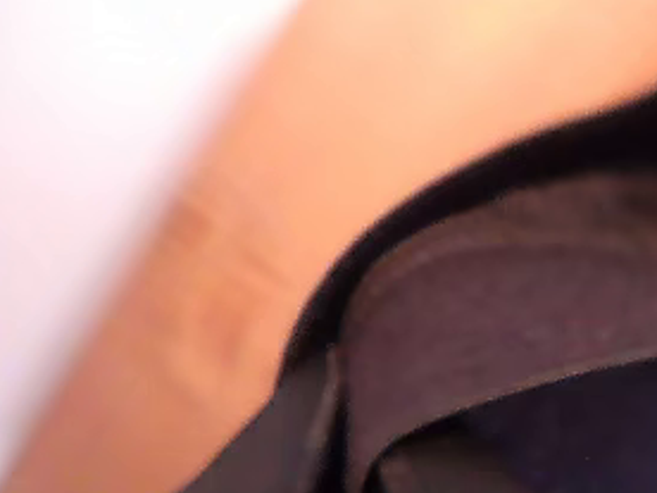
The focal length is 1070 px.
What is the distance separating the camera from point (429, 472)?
98 millimetres

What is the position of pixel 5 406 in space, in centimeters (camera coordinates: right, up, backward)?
(-17.0, -8.4, -57.8)

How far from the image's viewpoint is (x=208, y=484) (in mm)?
97

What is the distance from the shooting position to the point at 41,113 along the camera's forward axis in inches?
19.72

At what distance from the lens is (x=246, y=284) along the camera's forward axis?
512 mm

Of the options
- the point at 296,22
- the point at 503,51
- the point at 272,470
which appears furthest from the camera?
the point at 296,22

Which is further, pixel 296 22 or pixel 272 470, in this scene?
pixel 296 22

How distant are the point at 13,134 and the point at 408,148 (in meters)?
0.184

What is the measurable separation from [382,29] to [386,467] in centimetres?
41.5

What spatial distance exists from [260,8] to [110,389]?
209 mm

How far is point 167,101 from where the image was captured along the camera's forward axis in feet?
1.768

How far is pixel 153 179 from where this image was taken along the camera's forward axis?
0.558 m

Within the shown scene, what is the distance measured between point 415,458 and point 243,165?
440mm

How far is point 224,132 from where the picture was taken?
55.0 cm

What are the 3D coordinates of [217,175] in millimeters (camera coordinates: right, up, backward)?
(-56, 36, -546)

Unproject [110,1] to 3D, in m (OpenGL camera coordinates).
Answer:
(-0.101, 0.114, -0.492)

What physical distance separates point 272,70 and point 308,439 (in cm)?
44.8

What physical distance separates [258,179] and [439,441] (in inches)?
16.79

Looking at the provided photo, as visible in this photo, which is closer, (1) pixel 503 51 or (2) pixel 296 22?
(1) pixel 503 51

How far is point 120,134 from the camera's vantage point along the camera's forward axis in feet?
1.748

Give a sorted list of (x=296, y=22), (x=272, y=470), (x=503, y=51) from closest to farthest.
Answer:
(x=272, y=470), (x=503, y=51), (x=296, y=22)

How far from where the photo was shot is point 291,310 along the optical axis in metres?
0.488
